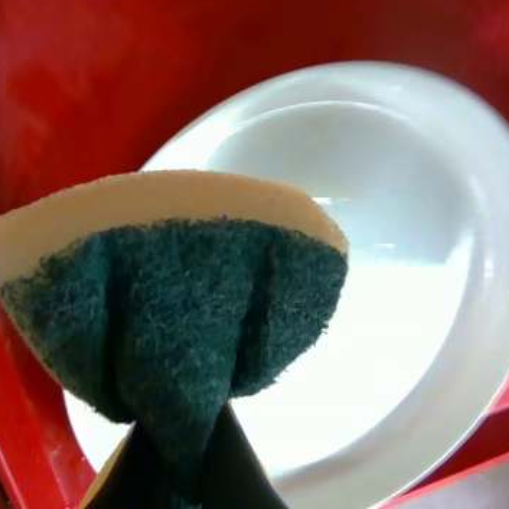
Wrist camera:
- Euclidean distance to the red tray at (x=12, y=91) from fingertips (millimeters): 103
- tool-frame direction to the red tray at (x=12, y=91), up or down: up
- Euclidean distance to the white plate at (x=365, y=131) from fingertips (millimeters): 120
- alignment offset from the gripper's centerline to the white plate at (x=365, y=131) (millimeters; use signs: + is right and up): [62, 37]
